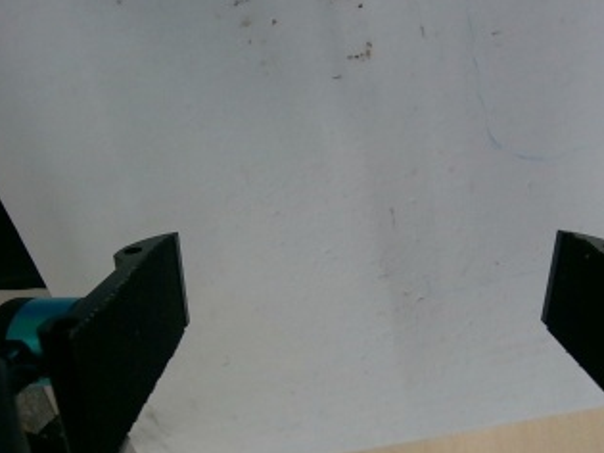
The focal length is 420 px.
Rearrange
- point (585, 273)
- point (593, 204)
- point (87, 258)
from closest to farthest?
point (585, 273) → point (593, 204) → point (87, 258)

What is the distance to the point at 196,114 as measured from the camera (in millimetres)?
244

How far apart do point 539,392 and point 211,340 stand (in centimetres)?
23.9

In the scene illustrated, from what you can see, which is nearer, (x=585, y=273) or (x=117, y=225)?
(x=585, y=273)

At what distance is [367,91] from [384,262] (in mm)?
106

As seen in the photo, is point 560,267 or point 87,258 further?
point 87,258

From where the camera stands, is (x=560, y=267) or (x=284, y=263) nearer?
(x=560, y=267)

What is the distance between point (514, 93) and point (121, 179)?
9.31 inches

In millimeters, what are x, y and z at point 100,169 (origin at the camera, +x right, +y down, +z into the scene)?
(-123, -35, 259)

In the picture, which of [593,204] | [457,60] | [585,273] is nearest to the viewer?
[585,273]

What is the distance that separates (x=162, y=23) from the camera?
0.228 metres

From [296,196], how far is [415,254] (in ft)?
0.276

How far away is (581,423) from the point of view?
11.89 inches

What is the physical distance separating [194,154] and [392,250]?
0.444 feet

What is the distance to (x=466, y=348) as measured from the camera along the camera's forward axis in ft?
0.935

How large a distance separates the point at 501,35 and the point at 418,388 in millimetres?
235

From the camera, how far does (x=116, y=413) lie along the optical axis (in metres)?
0.073

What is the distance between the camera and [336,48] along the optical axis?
0.743 ft

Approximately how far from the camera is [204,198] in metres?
0.261

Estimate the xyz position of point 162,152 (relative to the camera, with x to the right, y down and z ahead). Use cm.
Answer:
(-8.3, -4.4, 25.2)

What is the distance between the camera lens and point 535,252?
25.8 centimetres

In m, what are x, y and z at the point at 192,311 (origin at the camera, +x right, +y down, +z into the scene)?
(-0.074, 0.058, 0.289)

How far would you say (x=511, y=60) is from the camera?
0.729 feet
